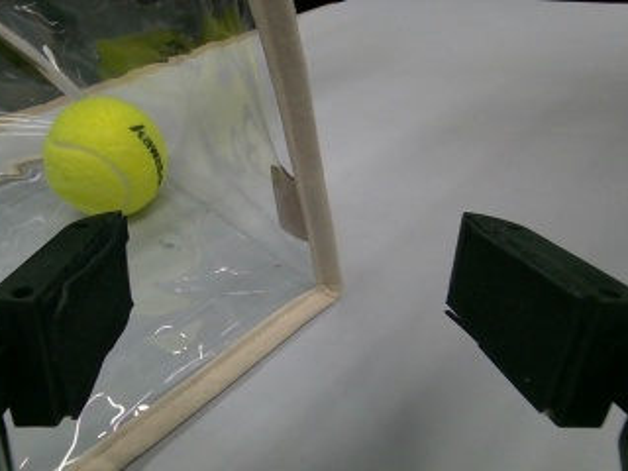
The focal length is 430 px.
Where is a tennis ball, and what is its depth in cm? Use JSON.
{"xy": [103, 154], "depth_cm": 21.5}
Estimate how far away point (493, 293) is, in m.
0.088
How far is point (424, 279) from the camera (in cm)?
18.9
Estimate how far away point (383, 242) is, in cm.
21.1
